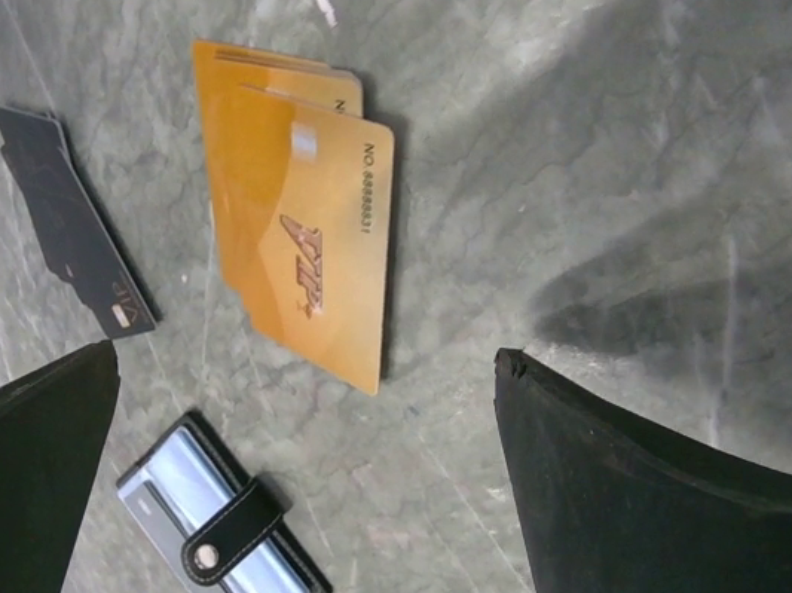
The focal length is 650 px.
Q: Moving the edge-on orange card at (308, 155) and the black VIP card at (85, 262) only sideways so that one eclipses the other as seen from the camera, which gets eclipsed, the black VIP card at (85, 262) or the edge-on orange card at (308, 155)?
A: The black VIP card.
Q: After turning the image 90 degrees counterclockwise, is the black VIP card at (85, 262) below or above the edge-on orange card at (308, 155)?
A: Below.
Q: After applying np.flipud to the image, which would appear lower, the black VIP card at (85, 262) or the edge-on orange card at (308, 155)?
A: The edge-on orange card.
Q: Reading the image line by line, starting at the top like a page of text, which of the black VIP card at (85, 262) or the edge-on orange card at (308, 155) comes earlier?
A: The edge-on orange card.
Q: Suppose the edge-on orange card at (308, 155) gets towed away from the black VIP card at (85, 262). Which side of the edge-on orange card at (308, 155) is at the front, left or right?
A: Right.
